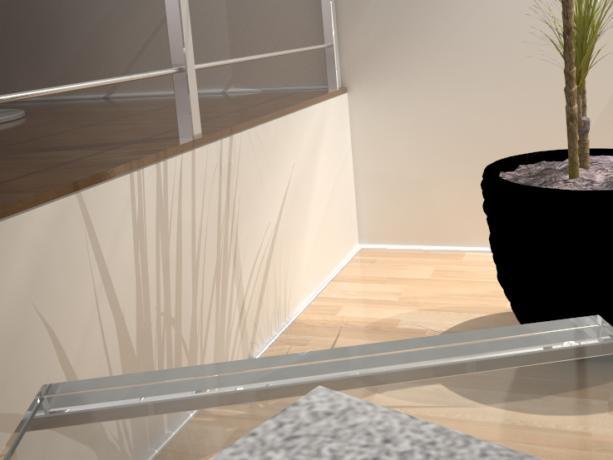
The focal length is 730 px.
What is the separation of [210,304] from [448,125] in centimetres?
88

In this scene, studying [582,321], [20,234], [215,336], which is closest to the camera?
[582,321]

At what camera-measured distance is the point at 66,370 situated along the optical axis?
967mm

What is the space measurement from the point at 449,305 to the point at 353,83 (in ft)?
2.18

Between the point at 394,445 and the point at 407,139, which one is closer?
the point at 394,445

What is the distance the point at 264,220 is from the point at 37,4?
1248 millimetres

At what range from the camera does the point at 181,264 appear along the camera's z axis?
121 cm

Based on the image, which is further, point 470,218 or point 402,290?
point 470,218

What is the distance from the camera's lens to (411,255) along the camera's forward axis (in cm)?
195

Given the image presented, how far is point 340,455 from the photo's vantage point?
0.24m

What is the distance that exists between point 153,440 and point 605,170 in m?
1.08

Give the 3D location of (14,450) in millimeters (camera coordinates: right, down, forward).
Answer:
(-166, 123, 453)

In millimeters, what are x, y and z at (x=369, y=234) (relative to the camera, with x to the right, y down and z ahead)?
(176, 11, 2039)

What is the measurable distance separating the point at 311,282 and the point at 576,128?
740 millimetres

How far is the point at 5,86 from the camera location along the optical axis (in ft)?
7.73

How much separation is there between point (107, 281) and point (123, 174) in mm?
150

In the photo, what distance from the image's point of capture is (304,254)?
5.53 feet

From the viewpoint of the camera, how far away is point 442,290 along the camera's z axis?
1699 millimetres

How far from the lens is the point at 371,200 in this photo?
2009 mm

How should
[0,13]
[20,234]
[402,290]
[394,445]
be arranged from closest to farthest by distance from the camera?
1. [394,445]
2. [20,234]
3. [402,290]
4. [0,13]

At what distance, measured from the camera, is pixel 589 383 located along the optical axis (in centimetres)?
45

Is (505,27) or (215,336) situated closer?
(215,336)

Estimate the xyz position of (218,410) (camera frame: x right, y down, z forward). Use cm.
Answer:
(-5, 11, 47)
